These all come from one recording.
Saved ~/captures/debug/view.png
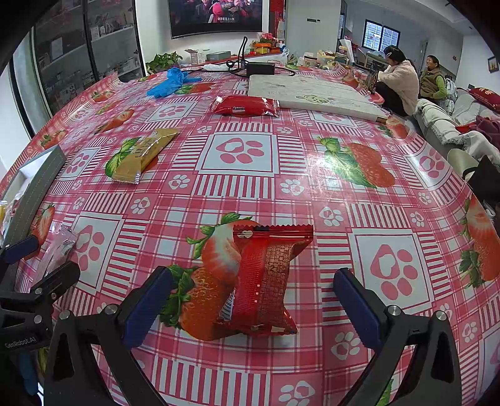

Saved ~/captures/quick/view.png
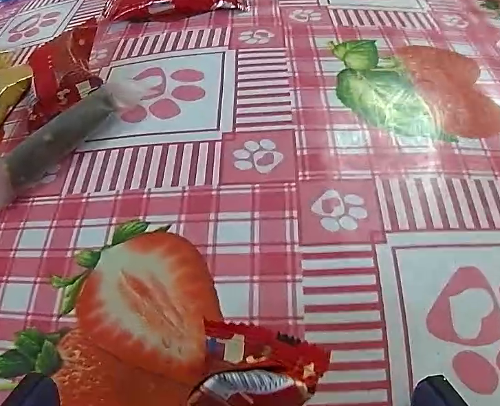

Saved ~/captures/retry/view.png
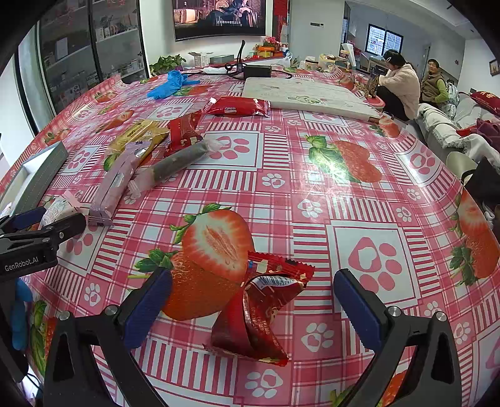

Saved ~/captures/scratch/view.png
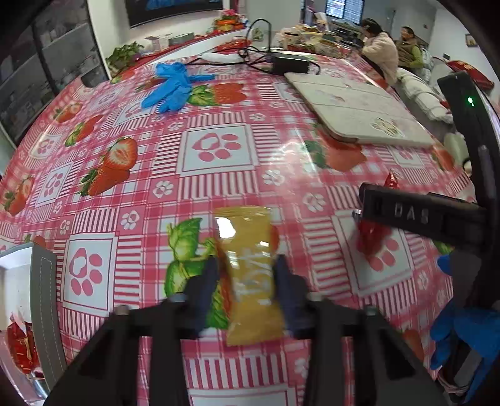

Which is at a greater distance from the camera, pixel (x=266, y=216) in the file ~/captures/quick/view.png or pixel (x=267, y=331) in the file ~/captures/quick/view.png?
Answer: Pixel (x=266, y=216) in the file ~/captures/quick/view.png.
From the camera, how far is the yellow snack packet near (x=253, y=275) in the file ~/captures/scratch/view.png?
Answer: 4.1 inches.
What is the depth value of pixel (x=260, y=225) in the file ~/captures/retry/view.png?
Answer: 5.3 inches.
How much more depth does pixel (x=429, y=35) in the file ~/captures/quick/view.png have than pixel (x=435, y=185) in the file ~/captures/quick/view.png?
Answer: 2.7 inches.
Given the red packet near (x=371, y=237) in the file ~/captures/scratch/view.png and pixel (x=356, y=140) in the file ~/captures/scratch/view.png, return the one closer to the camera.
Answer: The red packet near (x=371, y=237) in the file ~/captures/scratch/view.png.
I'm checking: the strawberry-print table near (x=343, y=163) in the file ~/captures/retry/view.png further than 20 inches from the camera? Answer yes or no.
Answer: No.
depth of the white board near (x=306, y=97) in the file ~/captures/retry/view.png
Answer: 10.8 inches.
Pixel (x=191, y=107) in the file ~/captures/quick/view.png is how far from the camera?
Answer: 7.5 inches.
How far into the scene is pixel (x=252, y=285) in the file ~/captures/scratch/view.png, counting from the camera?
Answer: 4.0 inches.
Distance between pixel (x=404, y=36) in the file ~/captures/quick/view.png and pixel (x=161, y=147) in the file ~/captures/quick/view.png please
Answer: 5.9 inches.
